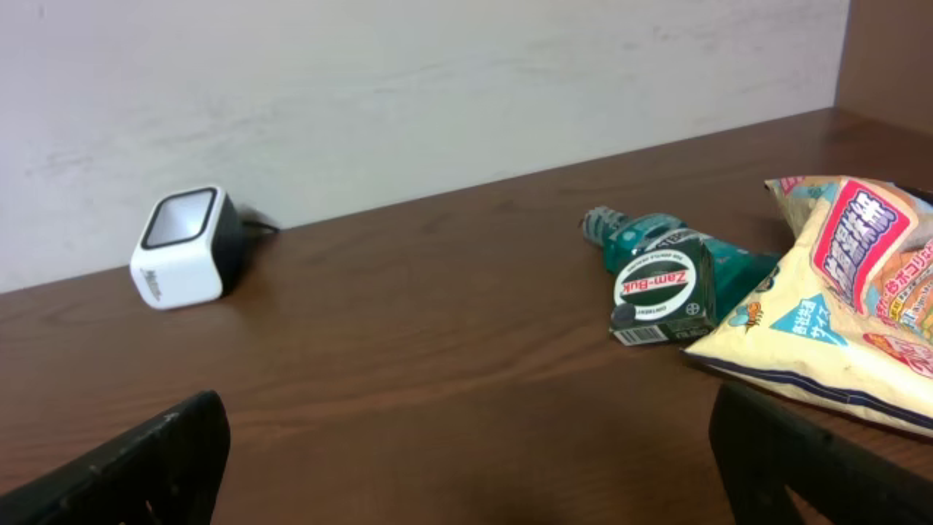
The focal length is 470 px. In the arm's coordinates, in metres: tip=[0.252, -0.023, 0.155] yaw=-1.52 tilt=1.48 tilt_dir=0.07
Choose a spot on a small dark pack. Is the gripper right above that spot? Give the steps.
Small dark pack: pixel (659, 292)
Going straight down, the gripper lands: below the image
Gap right in the image ≈ 0.106 m
Gap up in the image ≈ 0.196 m
Image right, in the arm's axes = (cos(yaw), sin(yaw)) = (cos(-1.52), sin(-1.52)) = (0.051, -0.999)
Image up, in the arm's axes = (-sin(yaw), cos(yaw)) = (0.999, 0.051)
Move = gap right × image right + gap up × image up = 0.106 × (0.051, -0.999) + 0.196 × (0.999, 0.051) = (0.201, -0.096) m
New position = tip + move = (0.252, -0.023) + (0.201, -0.096) = (0.453, -0.119) m
Length of the move = √(0.201² + (-0.096)²) = 0.223 m
Lined up (within 0.02 m)? 0.223 ≥ 0.02, so no
